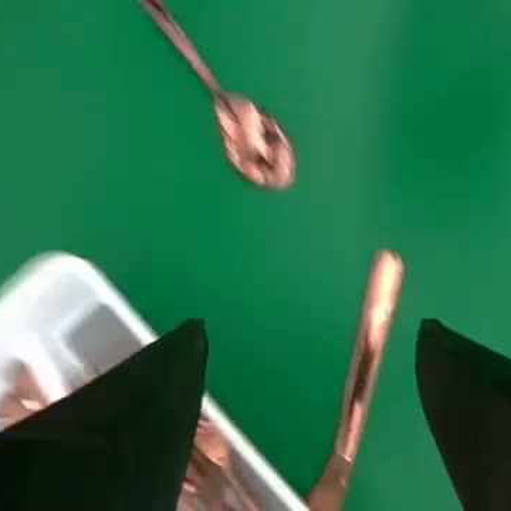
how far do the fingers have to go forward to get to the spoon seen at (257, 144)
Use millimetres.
Roughly 177 mm.

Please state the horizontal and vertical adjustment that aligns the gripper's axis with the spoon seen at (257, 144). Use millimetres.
17 mm left and 24 mm up to line up with the spoon seen at (257, 144).

